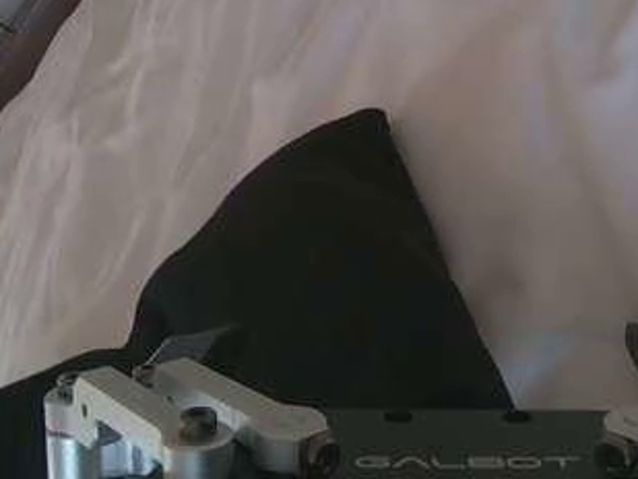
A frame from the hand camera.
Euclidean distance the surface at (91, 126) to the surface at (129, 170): 19 cm
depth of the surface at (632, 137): 21 cm
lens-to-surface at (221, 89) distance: 52 cm
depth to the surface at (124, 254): 49 cm
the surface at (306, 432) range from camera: 13 cm
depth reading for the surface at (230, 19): 57 cm
